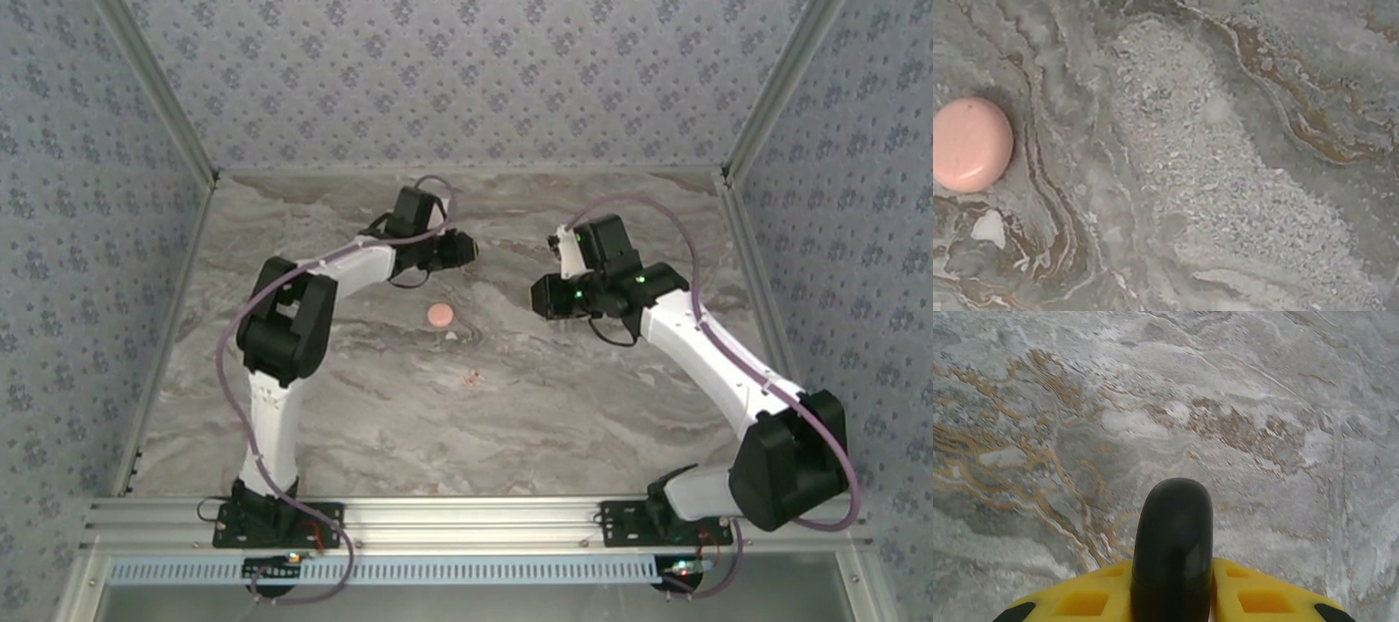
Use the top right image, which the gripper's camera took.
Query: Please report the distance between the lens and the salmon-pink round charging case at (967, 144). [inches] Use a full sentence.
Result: The salmon-pink round charging case at (967, 144) appears at a camera distance of 11.4 in.
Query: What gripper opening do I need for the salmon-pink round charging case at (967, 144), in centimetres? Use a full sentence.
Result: In reality, the salmon-pink round charging case at (967, 144) is 4.9 cm wide.
